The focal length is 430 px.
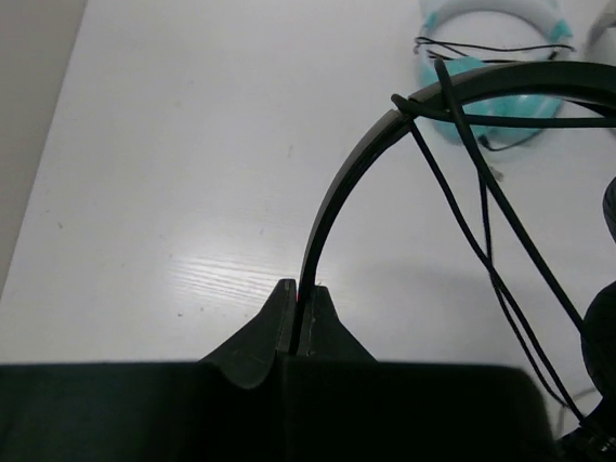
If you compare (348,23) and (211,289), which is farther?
(348,23)

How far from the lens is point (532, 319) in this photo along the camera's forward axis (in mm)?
454

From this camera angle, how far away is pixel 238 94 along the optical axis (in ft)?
1.739

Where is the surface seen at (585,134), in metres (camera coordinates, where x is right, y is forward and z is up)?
(0.329, 0.492, 0.114)

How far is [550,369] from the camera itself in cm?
44.2

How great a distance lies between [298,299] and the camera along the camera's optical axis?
0.131m

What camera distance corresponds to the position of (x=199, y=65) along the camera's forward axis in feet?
1.778

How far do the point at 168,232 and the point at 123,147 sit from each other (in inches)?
4.81

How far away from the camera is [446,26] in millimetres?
529

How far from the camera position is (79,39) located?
1.839 ft

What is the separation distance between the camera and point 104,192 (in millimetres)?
515

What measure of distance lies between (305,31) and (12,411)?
0.575 m

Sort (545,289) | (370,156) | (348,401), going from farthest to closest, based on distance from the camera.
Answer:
(545,289), (370,156), (348,401)

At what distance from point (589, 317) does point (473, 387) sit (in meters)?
0.176

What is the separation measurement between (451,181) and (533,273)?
0.137 metres

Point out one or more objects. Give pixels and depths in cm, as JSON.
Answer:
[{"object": "thin springy headband", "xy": [338, 202], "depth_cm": 12.1}]

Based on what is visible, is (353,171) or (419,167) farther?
(419,167)

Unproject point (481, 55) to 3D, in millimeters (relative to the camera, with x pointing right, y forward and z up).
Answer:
(209, 508, 211)
